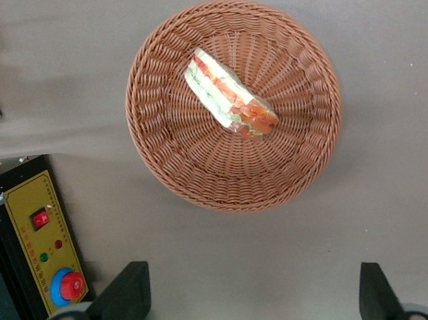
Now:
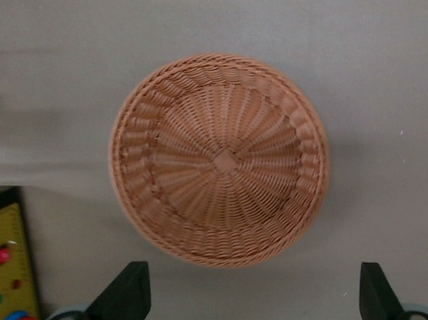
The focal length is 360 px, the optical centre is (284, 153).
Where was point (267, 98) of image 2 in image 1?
[273, 42]
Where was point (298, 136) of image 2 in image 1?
[307, 77]
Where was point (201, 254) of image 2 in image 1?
[226, 202]
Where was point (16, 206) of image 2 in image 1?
[46, 172]
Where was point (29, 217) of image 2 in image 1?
[60, 183]
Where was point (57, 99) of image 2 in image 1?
[69, 65]
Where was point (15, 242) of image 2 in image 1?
[51, 205]
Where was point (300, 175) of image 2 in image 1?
[313, 117]
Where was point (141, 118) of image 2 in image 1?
[153, 75]
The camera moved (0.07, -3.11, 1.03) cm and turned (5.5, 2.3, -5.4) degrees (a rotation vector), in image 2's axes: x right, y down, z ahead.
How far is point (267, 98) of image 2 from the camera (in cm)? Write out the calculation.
Match in image 1: (273, 42)
Lens distortion: small
Without the rotation = (273, 42) rotated by (-5.5, -2.3, 5.4) degrees = (268, 77)
Shift in y = 77 − 98 = -21 px
Pixels from centre = 77 − 153 = -76 px
Depth = (focal length × move down − pixels from centre × move ahead) / shift = (360 × (-3.11) − (-76) × 1.03) / (-21) = (-1119.6 − (-78.28)) / (-21) = -1041.32 / (-21) = 49.6 cm
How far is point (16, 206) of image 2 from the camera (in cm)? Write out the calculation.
Match in image 1: (46, 172)
Lens distortion: small
Without the rotation = (46, 172) rotated by (-5.5, -2.3, 5.4) degrees = (21, 184)
Shift in y = 184 − 206 = -22 px
Pixels from centre = 184 − 153 = 31 px
Depth = (focal length × move down − pixels from centre × move ahead) / shift = (360 × (-3.11) − 31 × 1.03) / (-22) = (-1119.6 − 31.93) / (-22) = -1151.53 / (-22) = 52.3 cm
